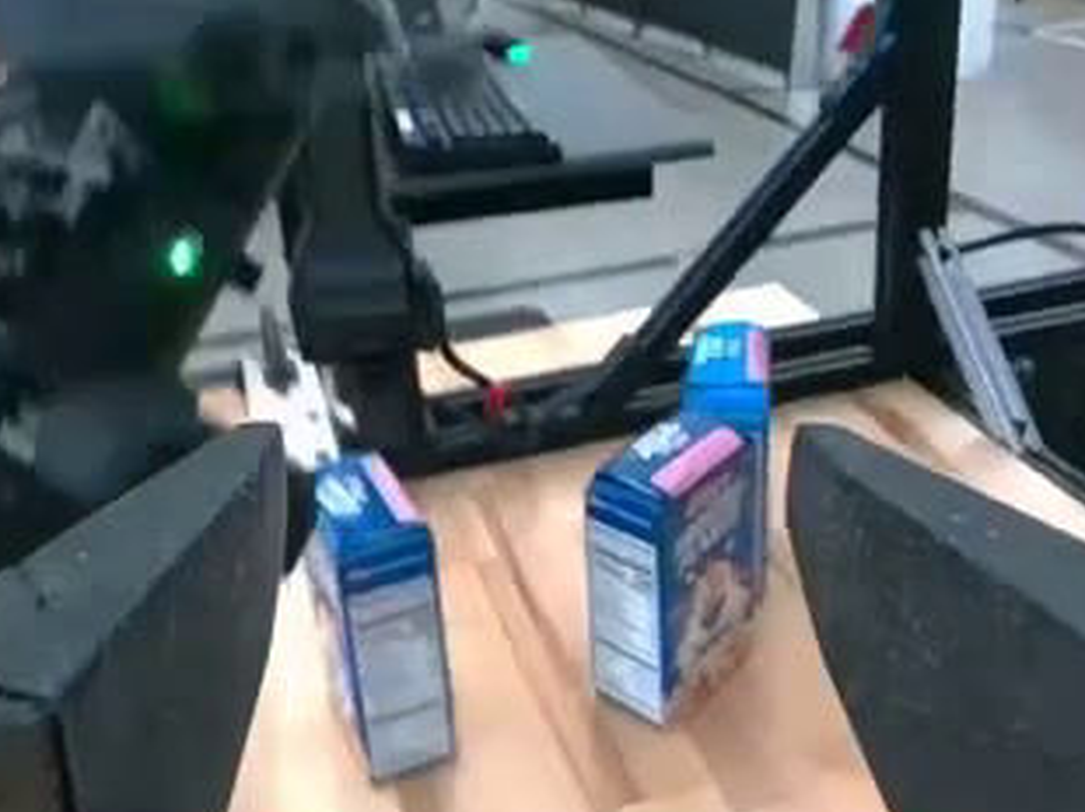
Please compute the straight-line distance between the pink Raisin Bran cereal box @ (673,537) and the keyboard @ (463,127).
A) 70.4 centimeters
B) 138.3 centimeters

A)

If you measured the pink Raisin Bran cereal box @ (673,537) with a tape, what would you get along its longest side?
A) 28.1 centimeters
B) 6.0 centimeters
C) 13.0 centimeters

C)

